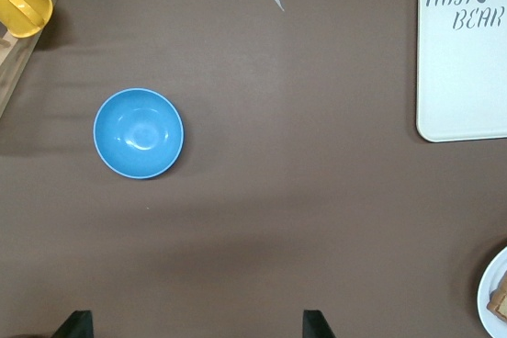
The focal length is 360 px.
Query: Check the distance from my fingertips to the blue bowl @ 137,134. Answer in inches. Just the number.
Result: 17.7
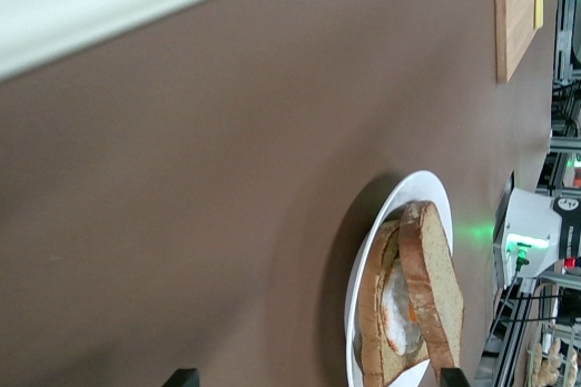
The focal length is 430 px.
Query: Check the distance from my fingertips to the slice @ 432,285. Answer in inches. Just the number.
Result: 7.3
